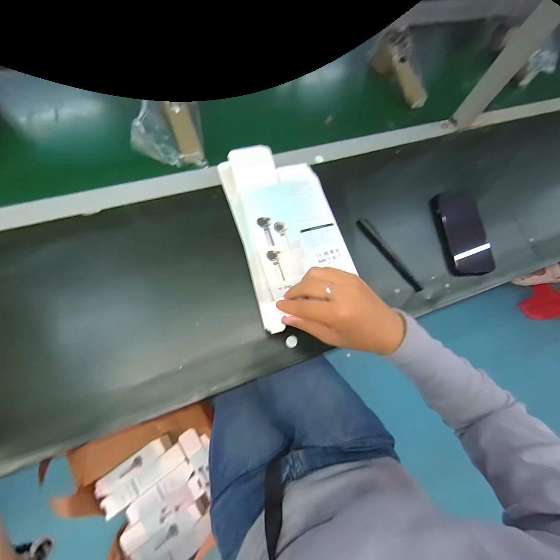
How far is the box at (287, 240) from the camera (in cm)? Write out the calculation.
Opposite edges: (229, 151), (282, 332)
Actual size ~ 25.6 cm
Size in the image = sqrt((282 - 229)**2 + (332 - 151)**2) = 189 px
Focal length ~ 250 px
Distance from the camera = focal length * actual size / size in the image = 250 * 25.6 / 189 = 33.9 cm
